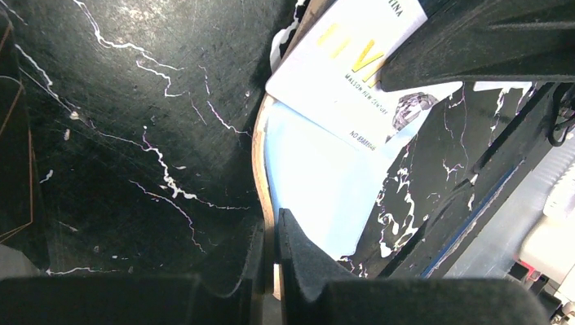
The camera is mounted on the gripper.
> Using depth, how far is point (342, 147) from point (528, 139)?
306 mm
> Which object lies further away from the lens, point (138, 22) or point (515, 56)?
point (515, 56)
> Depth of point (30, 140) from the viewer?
77 mm
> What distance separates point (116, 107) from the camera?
95 mm
